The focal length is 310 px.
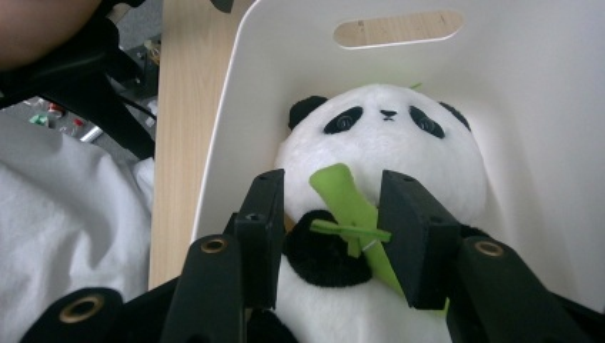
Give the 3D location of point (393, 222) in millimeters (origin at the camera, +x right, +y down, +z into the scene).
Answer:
(28, 15, 93)

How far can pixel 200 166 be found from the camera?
0.337 m

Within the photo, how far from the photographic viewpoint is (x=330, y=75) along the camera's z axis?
10.01 inches

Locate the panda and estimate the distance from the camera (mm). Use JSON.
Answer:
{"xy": [385, 132], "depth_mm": 176}

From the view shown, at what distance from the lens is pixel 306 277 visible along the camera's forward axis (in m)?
0.155

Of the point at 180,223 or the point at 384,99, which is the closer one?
the point at 384,99

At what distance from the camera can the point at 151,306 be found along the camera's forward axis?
0.062 meters

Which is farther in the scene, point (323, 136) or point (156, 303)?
point (323, 136)

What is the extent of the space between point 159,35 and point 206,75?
1254 millimetres

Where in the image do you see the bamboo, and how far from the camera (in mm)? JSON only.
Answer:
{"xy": [343, 189], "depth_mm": 145}

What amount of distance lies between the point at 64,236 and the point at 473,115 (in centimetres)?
45.1

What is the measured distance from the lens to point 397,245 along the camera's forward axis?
0.293 ft

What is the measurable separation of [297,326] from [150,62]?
145.3cm

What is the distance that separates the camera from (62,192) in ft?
1.294

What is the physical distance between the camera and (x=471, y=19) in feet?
0.674

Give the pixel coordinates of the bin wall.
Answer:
(542, 107)

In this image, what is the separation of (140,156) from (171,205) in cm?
34.1

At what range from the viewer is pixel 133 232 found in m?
0.395

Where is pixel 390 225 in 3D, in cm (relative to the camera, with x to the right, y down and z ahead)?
(2.7, 1.6, 9.6)

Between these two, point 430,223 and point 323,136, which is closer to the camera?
point 430,223
